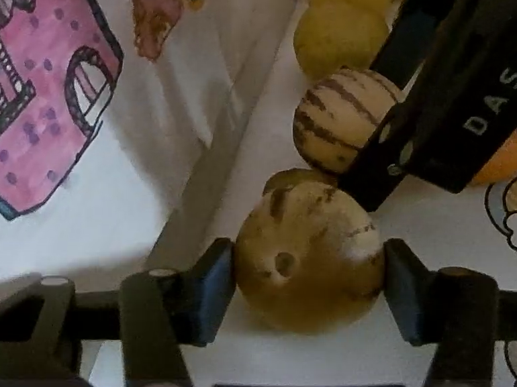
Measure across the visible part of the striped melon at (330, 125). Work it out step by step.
Real size: about 4.4 cm
Edges: (304, 159), (372, 72)
Size in the image = sqrt((372 - 304)^2 + (159 - 72)^2) = 110 px
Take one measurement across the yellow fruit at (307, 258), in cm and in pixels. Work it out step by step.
Real size: about 4.5 cm
Edges: (292, 186), (323, 331)
Size in the image = sqrt((323 - 292)^2 + (331 - 186)^2) = 148 px
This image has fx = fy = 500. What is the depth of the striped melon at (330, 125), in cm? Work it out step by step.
Distance = focal length * real size / size in the image = 500 * 4.4 / 110 = 20.0 cm
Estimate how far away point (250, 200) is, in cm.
22.3
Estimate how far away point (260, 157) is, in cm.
24.9
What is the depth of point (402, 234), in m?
0.19
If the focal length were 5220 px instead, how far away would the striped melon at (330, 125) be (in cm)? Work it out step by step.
Distance = focal length * real size / size in the image = 5220 * 4.4 / 110 = 208.8 cm
